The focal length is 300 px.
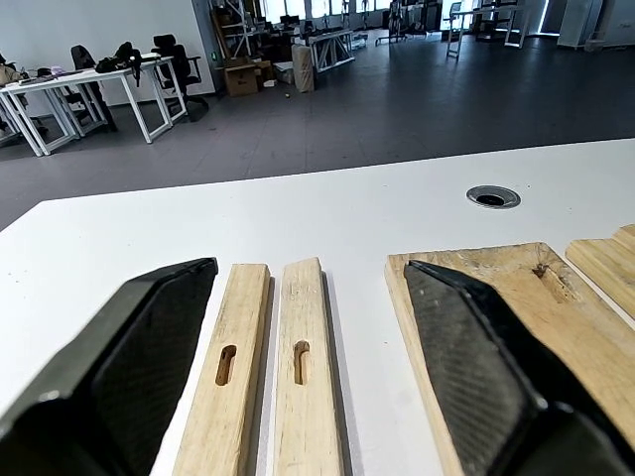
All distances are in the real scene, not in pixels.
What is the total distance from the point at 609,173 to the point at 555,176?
0.224 ft

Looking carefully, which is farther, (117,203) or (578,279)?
(117,203)

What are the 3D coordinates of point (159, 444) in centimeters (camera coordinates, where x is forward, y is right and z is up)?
(6.6, -3.5, -4.2)

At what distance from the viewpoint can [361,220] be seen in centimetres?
36.2

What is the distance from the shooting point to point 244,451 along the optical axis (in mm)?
166

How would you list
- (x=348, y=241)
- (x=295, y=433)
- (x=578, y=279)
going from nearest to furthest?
1. (x=295, y=433)
2. (x=578, y=279)
3. (x=348, y=241)

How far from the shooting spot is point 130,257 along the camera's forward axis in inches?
13.79

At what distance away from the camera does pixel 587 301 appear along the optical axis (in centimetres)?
20.9

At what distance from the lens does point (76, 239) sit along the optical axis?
0.391 meters

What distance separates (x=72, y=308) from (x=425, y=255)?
1.115 ft

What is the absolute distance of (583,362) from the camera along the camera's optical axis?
175mm

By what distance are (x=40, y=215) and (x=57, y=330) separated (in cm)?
29.1

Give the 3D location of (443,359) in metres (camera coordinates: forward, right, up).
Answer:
(0.073, 0.030, -0.025)

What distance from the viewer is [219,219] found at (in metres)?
0.395

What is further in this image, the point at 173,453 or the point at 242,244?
the point at 242,244

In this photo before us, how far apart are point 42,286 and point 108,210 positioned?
15.7cm

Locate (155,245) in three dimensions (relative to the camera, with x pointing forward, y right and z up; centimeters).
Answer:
(36.3, -19.7, 1.1)

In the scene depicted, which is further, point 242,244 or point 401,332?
point 242,244

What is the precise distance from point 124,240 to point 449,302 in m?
0.414

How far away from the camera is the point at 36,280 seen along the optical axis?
33.4cm

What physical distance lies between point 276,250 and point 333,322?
0.120 meters

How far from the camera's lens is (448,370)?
0.070m

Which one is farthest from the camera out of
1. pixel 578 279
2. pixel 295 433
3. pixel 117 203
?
pixel 117 203
